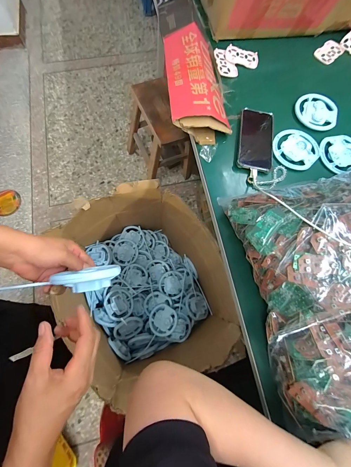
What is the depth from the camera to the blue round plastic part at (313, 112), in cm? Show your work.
Edges: (294, 112), (338, 112)
True size across the line of sight ≈ 11.0 cm
Size in the image = 338 - 294 = 44 px
Focal length ≈ 240 px
Distance = focal length · true size / size in the image = 240 · 11.0 / 44 = 60.0 cm
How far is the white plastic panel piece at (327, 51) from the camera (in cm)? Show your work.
Edges: (318, 61), (339, 43)
True size across the line of sight ≈ 7.9 cm
Size in the image = √((339 - 318)² + (61 - 43)²) = 28 px
Distance = focal length · true size / size in the image = 240 · 7.9 / 28 = 67.7 cm
